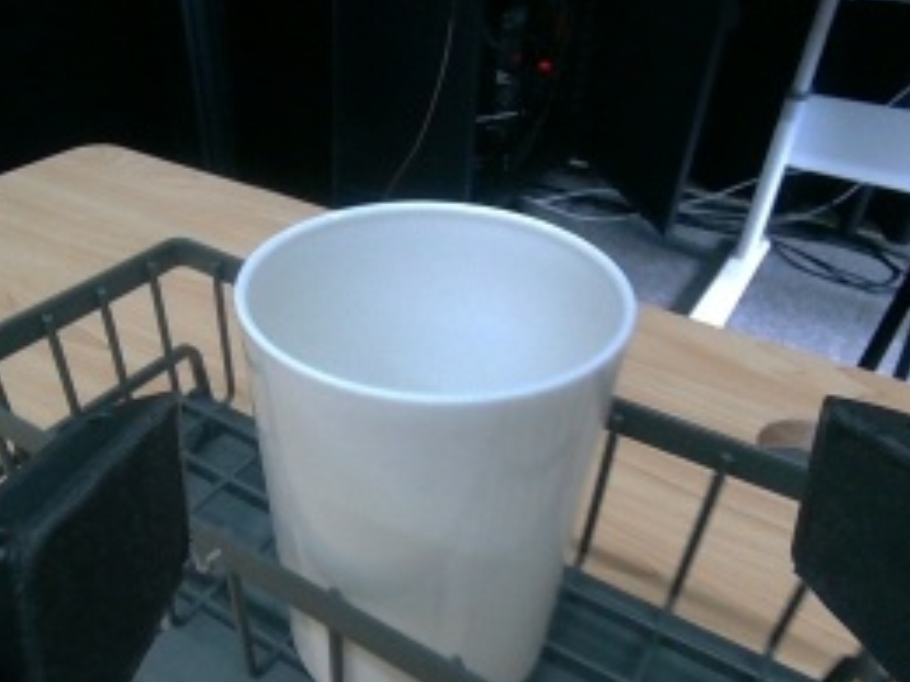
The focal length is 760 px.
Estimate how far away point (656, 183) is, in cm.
166.5
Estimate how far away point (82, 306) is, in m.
0.225
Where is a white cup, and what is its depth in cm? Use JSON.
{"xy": [435, 313], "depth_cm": 18.2}
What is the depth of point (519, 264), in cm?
17.2
